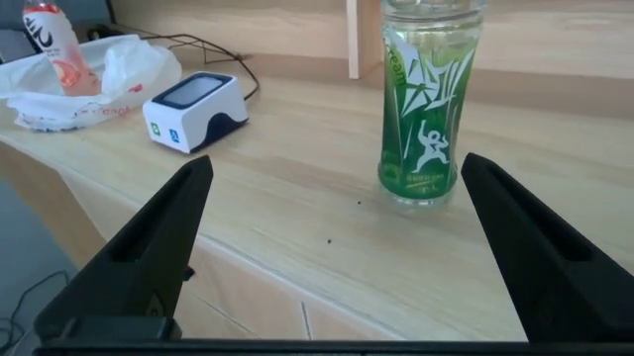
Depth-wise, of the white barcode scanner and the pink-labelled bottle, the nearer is the white barcode scanner.
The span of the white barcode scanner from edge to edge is 5.5 inches.
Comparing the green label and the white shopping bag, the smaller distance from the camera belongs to the green label.
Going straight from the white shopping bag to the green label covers 20.1 inches.
